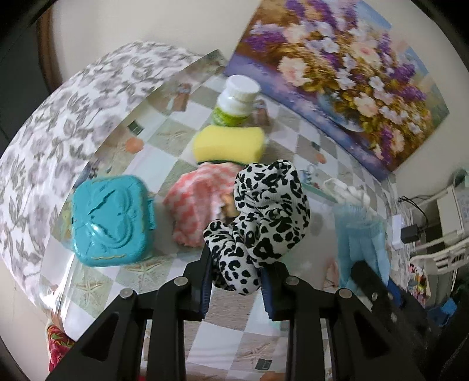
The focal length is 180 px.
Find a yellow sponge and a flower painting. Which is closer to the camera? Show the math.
Yellow sponge: at (217, 143), depth ≈ 23.4 cm
Flower painting: at (336, 88), depth ≈ 32.1 cm
Compare the depths: 23.4 < 32.1
Closer: yellow sponge
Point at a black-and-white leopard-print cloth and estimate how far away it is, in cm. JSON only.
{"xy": [271, 201], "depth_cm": 10.4}
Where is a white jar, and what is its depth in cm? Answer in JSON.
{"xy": [233, 107], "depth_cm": 24.4}
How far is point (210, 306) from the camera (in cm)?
20.4
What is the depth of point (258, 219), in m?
0.103
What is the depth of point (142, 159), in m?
0.242
